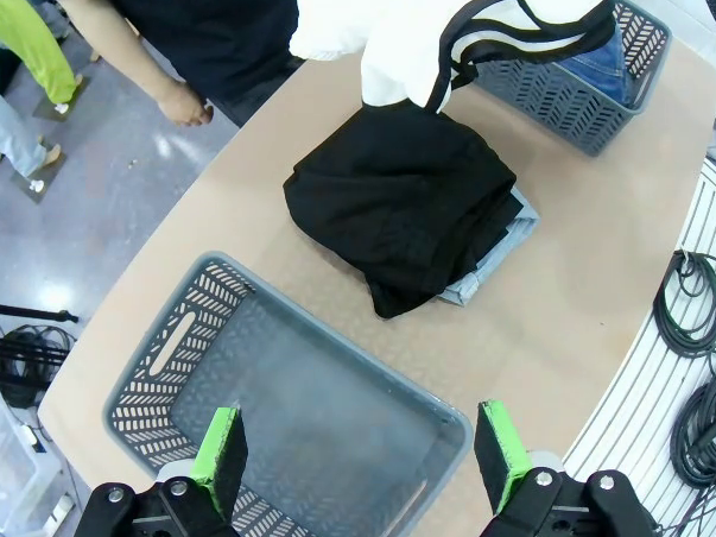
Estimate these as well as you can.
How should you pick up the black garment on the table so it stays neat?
Grip the whole stack gently, keeping it level
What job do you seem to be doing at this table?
You seem to be folding or sorting clothes and moving them between baskets.
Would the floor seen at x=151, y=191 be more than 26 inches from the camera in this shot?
yes
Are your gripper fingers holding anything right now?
No, they're empty
